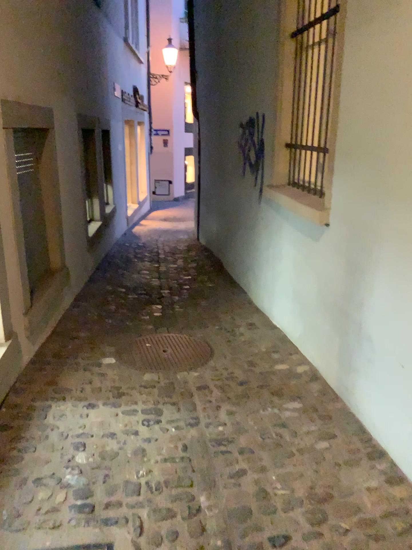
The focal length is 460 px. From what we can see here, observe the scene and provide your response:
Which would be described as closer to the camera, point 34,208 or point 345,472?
point 345,472

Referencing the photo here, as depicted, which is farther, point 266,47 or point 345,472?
point 266,47

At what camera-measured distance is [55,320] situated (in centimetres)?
361

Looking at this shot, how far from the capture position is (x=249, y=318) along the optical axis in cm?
400

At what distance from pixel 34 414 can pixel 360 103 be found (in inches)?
90.4

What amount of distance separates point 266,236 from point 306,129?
3.43 feet

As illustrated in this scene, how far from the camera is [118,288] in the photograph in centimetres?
484

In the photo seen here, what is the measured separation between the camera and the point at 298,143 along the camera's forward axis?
3.58 meters

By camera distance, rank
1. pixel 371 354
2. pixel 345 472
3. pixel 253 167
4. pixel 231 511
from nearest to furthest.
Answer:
pixel 231 511 < pixel 345 472 < pixel 371 354 < pixel 253 167

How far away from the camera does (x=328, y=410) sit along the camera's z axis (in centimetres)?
246

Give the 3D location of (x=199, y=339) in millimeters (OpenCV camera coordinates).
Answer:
(-43, 548, 3555)

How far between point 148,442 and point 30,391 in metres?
0.86

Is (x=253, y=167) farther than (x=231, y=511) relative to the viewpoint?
Yes

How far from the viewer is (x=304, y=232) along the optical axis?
3174mm

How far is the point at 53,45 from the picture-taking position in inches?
145

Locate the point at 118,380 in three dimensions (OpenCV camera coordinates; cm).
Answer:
(-54, 69, 285)

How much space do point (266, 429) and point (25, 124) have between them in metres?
2.34

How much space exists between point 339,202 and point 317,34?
1.34 m

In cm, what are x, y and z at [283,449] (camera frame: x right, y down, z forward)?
(37, 86, 217)

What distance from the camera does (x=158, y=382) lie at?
2.85m

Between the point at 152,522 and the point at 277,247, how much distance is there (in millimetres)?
2471

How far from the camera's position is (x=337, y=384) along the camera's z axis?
8.66 ft

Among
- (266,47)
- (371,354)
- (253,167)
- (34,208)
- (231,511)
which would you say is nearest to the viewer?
(231,511)
